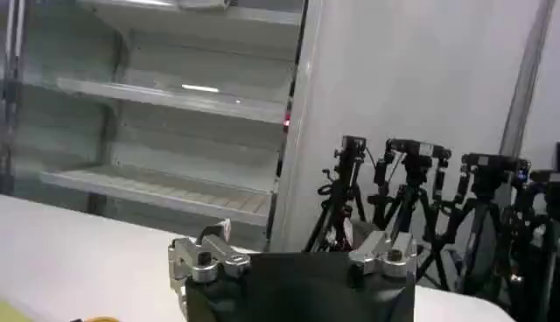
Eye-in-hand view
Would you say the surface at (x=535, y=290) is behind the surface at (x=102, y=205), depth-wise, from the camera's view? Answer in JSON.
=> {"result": false}
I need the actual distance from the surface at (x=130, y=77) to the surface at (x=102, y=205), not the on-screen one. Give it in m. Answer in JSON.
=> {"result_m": 0.66}
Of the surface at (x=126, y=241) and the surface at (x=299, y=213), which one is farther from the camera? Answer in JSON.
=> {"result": "surface at (x=299, y=213)"}
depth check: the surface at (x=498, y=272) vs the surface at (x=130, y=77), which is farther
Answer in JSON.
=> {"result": "surface at (x=130, y=77)"}
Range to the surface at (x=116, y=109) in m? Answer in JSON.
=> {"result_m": 1.43}
